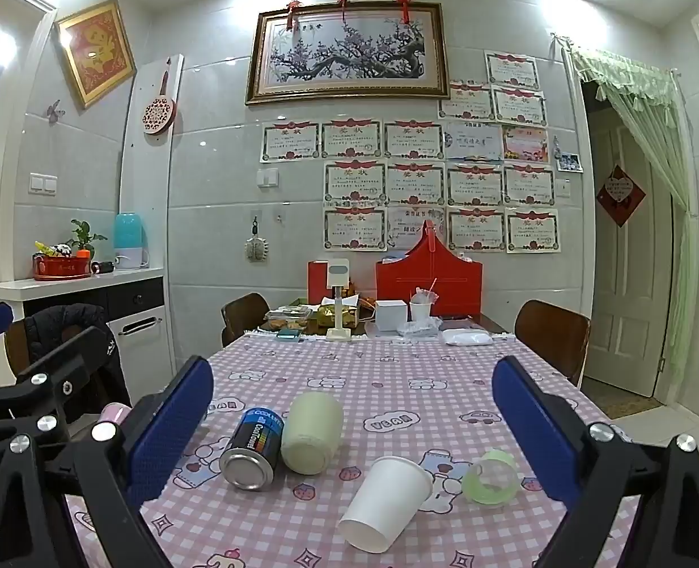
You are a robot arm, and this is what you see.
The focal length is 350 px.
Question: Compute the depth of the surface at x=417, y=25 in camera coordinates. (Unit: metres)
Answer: I'd estimate 1.34 m.

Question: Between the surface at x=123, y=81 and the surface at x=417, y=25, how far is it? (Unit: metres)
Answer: Looks like 1.64 m.

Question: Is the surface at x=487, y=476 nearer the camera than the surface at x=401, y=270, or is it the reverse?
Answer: the surface at x=487, y=476

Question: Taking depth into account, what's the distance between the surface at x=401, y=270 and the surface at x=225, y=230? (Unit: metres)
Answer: Somewhere around 0.85 m.

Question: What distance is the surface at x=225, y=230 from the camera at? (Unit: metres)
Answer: About 1.57 m from the camera.

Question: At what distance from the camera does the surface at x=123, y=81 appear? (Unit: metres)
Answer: Somewhere near 1.44 m.

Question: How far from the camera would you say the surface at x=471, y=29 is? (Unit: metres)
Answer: 1.33 m or so.

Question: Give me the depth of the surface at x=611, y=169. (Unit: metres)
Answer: Approximately 1.81 m.

